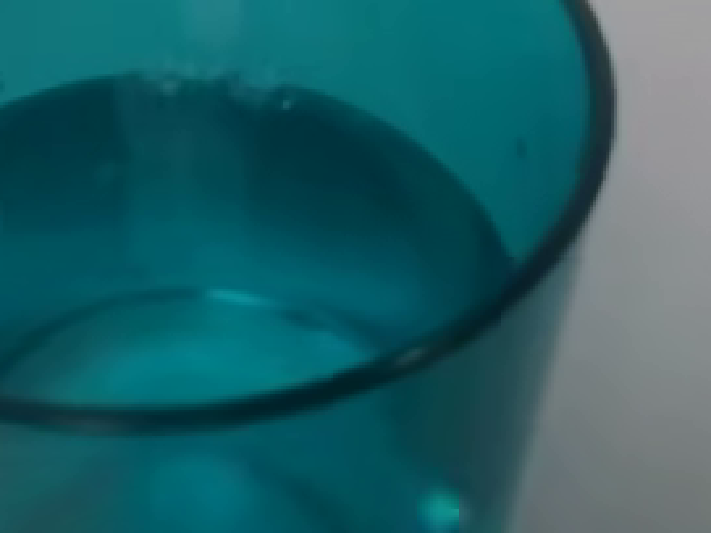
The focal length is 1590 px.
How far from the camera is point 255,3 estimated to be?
6.17 inches

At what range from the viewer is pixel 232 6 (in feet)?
0.516

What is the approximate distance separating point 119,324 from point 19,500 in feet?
0.240

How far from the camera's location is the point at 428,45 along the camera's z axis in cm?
15.0

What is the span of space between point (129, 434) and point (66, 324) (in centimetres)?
8.2

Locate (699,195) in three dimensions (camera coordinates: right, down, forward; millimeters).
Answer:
(50, -11, 243)

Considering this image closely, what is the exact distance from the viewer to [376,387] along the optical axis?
107 millimetres

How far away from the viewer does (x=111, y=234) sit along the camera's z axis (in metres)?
0.175

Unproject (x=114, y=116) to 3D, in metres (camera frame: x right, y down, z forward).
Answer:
(-0.025, -0.016, 0.165)

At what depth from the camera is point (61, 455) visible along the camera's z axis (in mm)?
102

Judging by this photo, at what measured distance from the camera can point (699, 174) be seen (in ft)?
0.807

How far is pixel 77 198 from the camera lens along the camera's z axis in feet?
0.556

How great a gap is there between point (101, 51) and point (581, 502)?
0.087 metres

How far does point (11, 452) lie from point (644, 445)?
0.408 feet

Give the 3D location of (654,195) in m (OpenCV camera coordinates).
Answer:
(0.044, -0.011, 0.243)

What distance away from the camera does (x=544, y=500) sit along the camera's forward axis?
205mm
